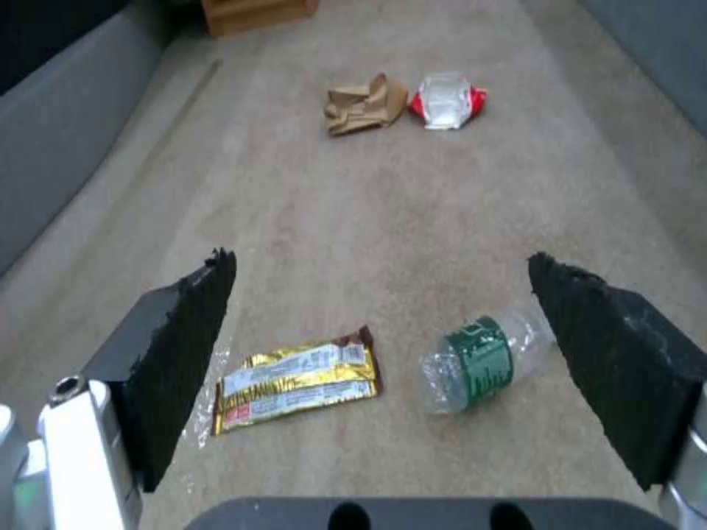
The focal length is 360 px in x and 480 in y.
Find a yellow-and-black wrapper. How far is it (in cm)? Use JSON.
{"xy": [298, 386], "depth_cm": 42.3}
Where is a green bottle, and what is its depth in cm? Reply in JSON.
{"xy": [479, 361], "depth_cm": 34.6}
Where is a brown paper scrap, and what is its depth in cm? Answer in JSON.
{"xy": [364, 104], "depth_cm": 73.9}
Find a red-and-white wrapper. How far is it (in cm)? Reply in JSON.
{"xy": [448, 101], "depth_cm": 70.1}
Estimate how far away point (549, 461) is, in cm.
34.3
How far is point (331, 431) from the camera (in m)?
0.398
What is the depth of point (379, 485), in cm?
35.8
